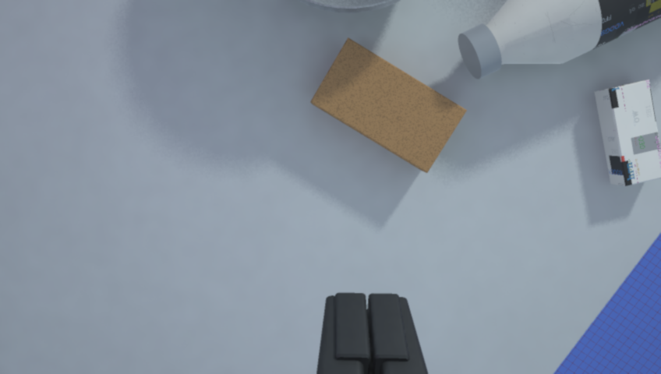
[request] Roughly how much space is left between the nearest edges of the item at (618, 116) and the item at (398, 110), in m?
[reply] 0.09
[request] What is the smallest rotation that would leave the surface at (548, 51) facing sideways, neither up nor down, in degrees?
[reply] 34
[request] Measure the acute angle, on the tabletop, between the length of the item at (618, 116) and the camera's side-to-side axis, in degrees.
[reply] 77
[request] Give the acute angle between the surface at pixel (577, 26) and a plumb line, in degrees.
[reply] 65
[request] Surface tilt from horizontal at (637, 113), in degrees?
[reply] 0
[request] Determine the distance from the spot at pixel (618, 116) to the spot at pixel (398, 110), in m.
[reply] 0.14
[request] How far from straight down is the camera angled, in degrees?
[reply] 7
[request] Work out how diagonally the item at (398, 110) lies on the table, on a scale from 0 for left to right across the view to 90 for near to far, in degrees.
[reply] 31
